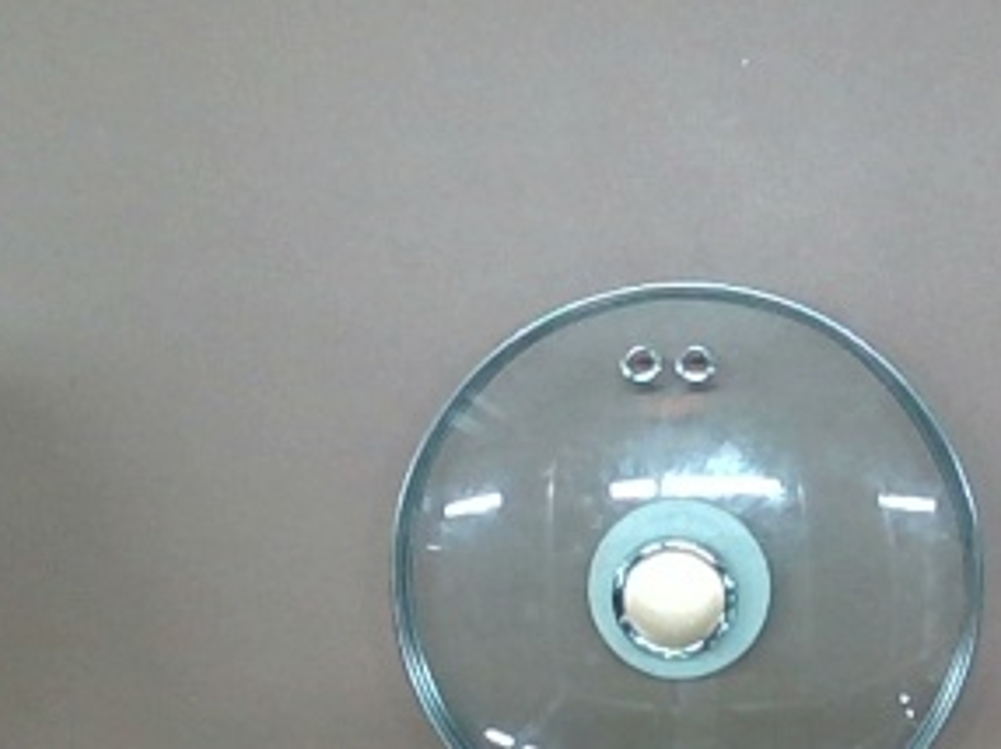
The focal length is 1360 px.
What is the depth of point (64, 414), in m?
0.55
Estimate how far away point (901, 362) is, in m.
0.54
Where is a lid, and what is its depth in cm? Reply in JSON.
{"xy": [687, 526], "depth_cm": 53.0}
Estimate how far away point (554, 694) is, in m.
0.56
